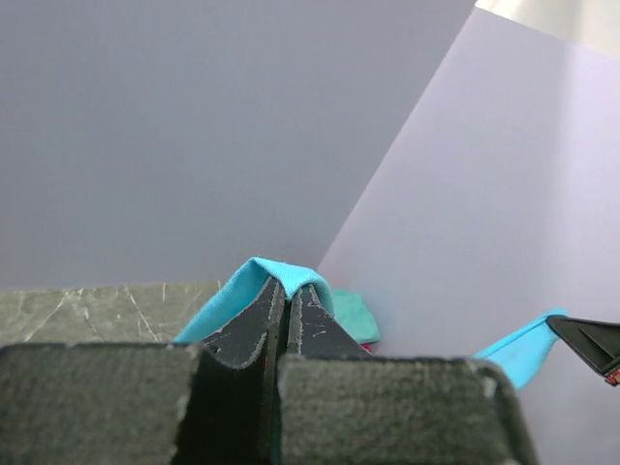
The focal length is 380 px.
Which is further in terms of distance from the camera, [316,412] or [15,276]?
[15,276]

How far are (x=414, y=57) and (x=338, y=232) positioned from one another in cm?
53.4

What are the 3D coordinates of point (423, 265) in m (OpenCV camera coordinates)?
(0.296, 0.079, 0.973)

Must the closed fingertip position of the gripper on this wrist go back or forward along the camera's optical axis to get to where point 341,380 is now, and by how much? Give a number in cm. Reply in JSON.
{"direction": "back", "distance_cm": 11.7}

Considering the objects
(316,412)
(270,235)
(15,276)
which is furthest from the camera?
(270,235)

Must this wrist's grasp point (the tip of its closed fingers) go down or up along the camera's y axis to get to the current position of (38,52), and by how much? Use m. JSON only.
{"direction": "up", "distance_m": 0.273}

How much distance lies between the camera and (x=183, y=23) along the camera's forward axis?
1.961 ft

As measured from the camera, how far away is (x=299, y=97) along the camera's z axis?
2.631ft

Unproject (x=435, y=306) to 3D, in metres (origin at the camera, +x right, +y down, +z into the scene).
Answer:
(0.316, 0.178, 0.942)

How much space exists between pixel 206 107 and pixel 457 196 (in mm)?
606

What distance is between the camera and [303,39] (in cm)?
72.2

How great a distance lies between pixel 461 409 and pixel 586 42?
3.236 ft

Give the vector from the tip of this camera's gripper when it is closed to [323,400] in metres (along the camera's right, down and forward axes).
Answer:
(0.007, -0.004, -0.118)

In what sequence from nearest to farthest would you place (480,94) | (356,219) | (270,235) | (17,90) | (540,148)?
(17,90), (540,148), (480,94), (270,235), (356,219)

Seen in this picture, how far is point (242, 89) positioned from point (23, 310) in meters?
0.585

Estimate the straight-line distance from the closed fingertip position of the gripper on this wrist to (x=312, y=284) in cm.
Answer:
1.8

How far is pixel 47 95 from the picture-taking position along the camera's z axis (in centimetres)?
56.3

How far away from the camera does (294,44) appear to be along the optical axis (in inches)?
28.27

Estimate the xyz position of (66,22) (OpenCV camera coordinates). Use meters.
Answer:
(-0.337, -0.295, 0.521)

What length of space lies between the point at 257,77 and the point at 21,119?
39.0 centimetres

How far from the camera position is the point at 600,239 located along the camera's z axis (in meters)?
0.703

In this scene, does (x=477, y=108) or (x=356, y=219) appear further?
(x=356, y=219)

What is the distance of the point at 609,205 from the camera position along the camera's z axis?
0.694 metres

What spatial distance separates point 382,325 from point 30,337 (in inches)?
31.71

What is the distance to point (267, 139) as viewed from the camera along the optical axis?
2.713 ft

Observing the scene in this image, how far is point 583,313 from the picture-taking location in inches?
28.20

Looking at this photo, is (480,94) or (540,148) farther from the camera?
(480,94)
